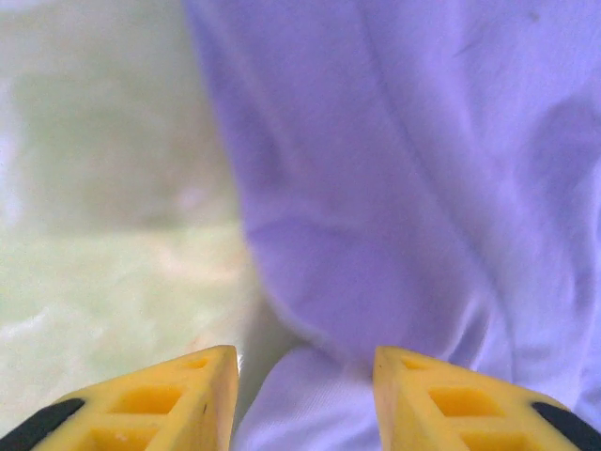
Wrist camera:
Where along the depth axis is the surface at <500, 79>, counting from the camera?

13 cm.

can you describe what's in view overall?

a soft purple fabric with loose folds covers much of the view, lying on a pale, mottled greenish surface. two yellow gripper fingers with cutouts reach in from the bottom corners. the picture is a bit blurry.

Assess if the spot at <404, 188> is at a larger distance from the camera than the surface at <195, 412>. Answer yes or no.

Yes.

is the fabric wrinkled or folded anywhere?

yes, it has folds

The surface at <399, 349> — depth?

9 cm.

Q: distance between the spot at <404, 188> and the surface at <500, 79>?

5 cm.

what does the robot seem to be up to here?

it looks like it's handling or getting ready to grab a piece of cloth.

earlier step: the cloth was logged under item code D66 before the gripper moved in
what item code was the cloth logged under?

it was logged under item code D66.

